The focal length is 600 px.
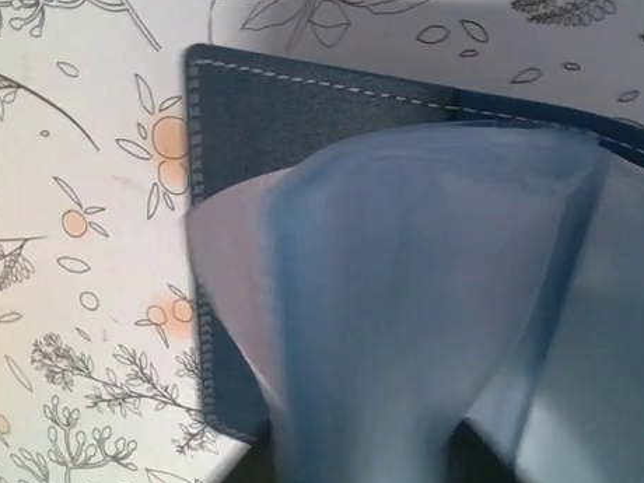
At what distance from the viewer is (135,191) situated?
0.163 m

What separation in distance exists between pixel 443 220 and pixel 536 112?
48 mm

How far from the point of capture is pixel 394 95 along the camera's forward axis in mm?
128

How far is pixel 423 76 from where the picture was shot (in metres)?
0.128

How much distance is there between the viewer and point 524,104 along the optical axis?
0.120 meters

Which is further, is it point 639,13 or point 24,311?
point 24,311

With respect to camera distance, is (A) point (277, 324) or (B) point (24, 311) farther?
(B) point (24, 311)

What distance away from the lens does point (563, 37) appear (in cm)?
11.6

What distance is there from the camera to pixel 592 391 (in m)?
0.097

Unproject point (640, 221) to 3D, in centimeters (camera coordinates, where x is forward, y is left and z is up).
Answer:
(9.0, -4.9, 0.3)

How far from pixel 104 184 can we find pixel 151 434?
0.075 m

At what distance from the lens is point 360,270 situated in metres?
0.088

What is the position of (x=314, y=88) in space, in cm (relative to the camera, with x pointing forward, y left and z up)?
(13.3, 0.1, 3.4)

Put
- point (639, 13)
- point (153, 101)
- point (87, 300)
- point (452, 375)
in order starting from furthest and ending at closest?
point (87, 300), point (153, 101), point (639, 13), point (452, 375)

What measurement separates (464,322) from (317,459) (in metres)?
0.029

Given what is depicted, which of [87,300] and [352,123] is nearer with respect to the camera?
[352,123]

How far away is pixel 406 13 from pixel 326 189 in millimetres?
57

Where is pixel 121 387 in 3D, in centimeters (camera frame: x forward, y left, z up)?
(18.2, 5.9, -4.3)

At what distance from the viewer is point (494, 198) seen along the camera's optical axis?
0.087 metres

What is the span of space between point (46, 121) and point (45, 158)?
0.035 ft

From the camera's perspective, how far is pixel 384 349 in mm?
86

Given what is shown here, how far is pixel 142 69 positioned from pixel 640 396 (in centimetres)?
13.2

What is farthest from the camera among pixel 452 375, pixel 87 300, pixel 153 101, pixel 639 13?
pixel 87 300
